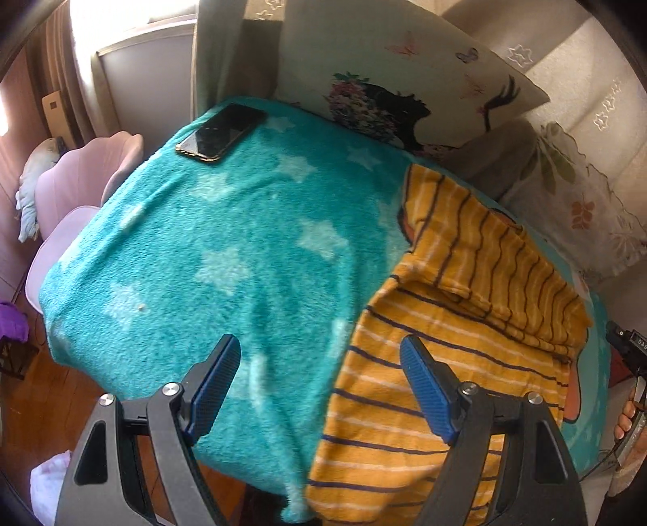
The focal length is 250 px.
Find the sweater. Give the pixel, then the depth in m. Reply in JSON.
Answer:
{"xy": [445, 324], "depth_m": 0.240}

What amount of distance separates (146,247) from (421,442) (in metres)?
0.340

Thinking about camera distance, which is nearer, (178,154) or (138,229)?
(138,229)

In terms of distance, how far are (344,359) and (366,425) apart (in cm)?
6.3

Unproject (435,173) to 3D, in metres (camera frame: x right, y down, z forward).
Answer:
(0.150, -0.127, 0.282)

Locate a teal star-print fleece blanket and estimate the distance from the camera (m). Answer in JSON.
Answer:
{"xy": [227, 227], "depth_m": 0.250}

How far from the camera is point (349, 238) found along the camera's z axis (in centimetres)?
27.2

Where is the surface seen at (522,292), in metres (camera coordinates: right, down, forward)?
(0.299, 0.033, 0.276)

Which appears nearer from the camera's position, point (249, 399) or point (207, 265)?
point (249, 399)

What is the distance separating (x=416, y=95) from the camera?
25.2cm

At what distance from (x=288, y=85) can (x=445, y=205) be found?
0.323 meters

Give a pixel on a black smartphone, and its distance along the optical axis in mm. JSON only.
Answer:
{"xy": [220, 134], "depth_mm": 314}

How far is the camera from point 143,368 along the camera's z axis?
0.168m

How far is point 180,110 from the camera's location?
49.5 centimetres

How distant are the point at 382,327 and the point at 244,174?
245 mm

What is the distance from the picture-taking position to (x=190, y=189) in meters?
0.264

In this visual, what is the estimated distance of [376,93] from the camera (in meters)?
0.274

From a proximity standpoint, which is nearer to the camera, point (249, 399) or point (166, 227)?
point (249, 399)

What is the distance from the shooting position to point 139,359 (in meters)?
0.170

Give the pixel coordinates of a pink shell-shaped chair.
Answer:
(81, 182)

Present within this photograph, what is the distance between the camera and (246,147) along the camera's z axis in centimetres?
31.6
